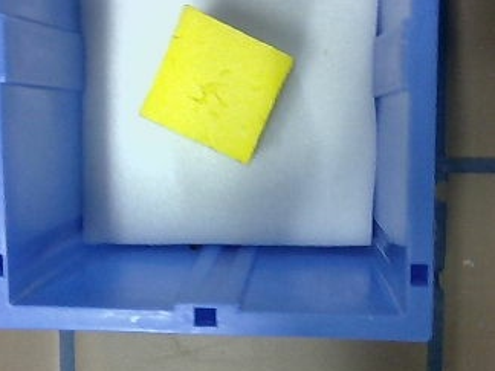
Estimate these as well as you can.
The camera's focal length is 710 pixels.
0.09 m wide hole, the yellow block pass or not
True or false?
true

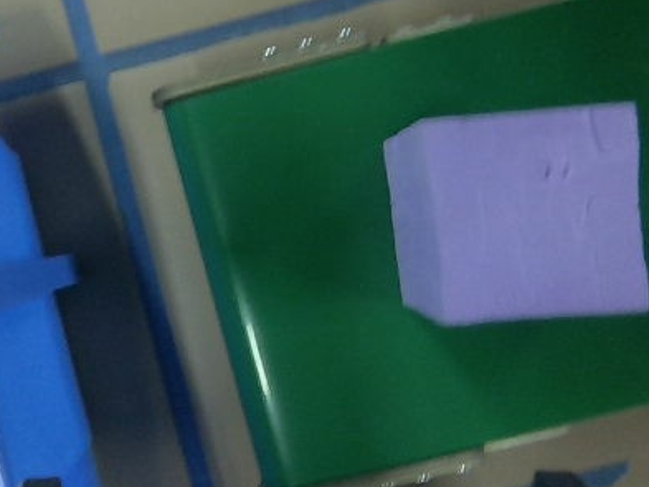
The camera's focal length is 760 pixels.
0.04 m wide hole, the purple block pass or not
True or false?
false

